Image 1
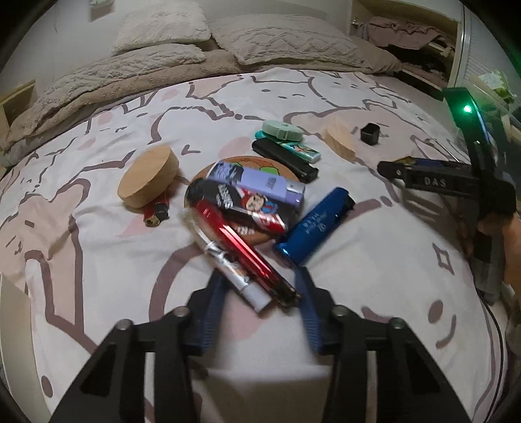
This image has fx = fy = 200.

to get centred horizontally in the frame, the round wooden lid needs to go right.
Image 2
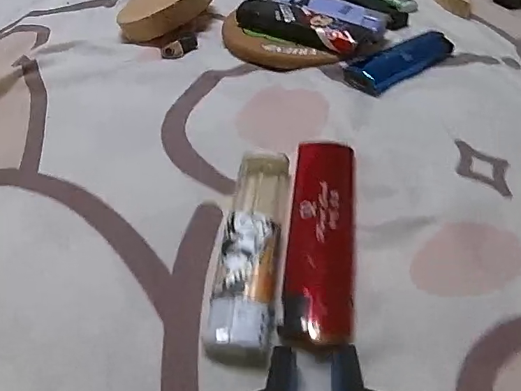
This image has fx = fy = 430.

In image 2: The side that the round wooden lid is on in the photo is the left.
